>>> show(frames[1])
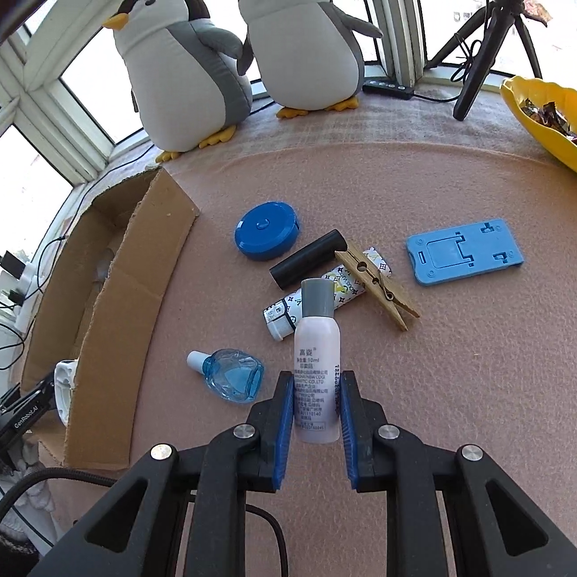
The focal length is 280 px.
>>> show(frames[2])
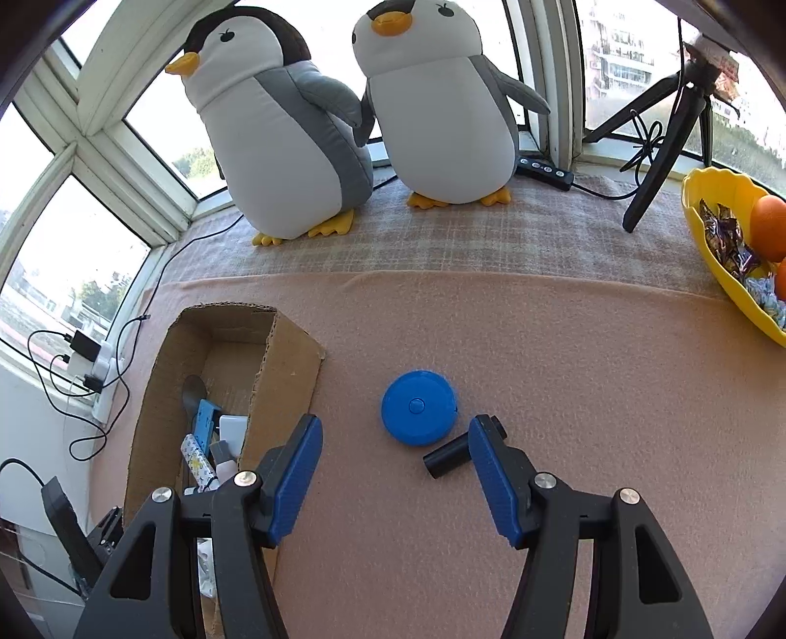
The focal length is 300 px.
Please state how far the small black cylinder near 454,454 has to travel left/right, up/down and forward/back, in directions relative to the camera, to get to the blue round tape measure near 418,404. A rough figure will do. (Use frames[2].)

left by 2 cm / up by 3 cm / forward by 2 cm

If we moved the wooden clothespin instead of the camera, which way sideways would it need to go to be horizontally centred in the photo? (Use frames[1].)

left

